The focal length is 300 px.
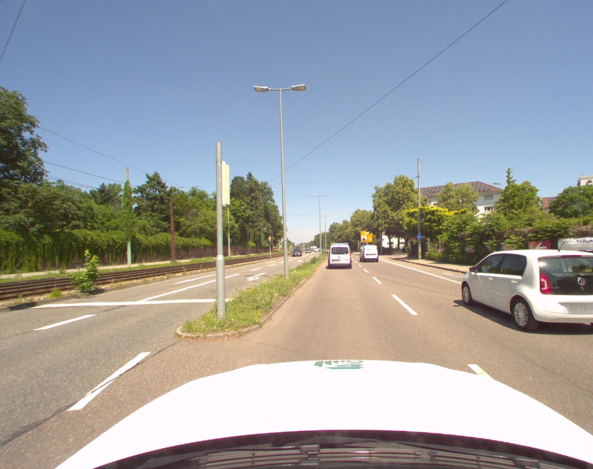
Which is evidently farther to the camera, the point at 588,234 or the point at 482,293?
the point at 588,234

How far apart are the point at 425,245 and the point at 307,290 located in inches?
962

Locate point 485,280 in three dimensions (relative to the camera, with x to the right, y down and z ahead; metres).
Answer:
(4.35, 1.03, 6.40)

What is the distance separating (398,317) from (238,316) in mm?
3400

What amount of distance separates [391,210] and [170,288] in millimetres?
52576

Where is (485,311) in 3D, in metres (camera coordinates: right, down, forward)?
(4.49, 1.79, 6.61)

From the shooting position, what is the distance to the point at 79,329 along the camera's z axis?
6.83 metres

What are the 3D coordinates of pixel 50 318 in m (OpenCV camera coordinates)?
(-5.96, 2.06, 8.28)

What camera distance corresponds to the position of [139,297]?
38.2 feet

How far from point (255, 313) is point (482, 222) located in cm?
2033

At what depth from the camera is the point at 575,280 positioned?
4200 mm

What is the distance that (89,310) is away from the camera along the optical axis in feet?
29.9

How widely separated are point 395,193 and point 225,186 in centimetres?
5503

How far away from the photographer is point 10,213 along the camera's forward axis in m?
26.7

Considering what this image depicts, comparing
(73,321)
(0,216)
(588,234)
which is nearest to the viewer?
(73,321)

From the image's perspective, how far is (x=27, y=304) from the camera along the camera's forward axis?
1051 cm

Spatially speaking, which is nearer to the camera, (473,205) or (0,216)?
(0,216)

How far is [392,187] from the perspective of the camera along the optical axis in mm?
59808

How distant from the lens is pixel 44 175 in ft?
89.0

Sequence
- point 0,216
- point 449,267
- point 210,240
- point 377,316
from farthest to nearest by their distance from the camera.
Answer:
point 210,240 → point 0,216 → point 449,267 → point 377,316

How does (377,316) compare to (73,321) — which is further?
(73,321)

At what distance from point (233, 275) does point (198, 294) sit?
8141 millimetres

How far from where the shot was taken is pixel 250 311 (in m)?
6.83
